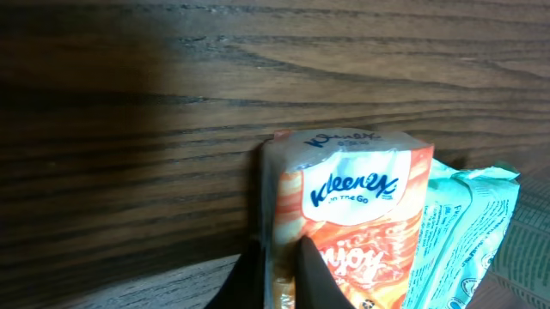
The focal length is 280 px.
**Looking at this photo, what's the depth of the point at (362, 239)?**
Around 3.6 inches.

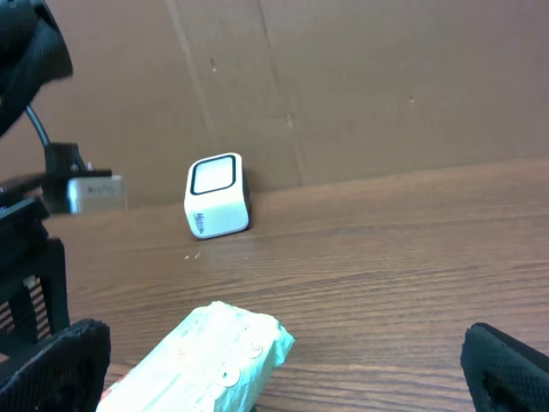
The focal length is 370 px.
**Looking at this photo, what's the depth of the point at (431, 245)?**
Around 16.1 inches.

